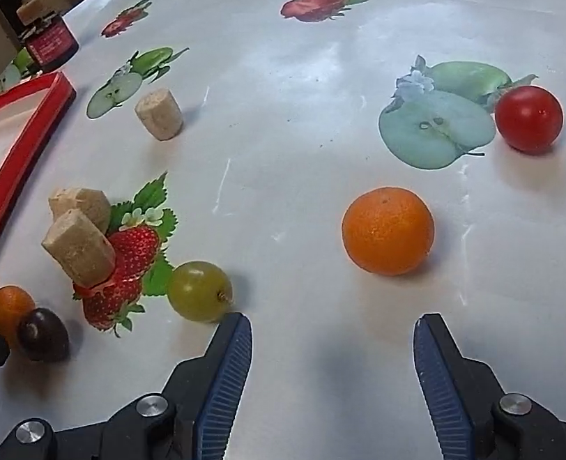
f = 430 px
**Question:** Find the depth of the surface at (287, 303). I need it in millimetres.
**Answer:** Around 175 mm.

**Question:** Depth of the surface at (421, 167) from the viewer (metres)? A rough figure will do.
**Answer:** Somewhere near 0.19 m.

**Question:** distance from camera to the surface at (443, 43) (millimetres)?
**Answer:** The surface at (443, 43) sits about 242 mm away.

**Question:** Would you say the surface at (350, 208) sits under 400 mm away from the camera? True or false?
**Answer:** true

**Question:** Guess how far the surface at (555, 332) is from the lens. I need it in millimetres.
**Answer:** It's about 131 mm away.

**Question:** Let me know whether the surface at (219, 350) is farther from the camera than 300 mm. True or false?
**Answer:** false

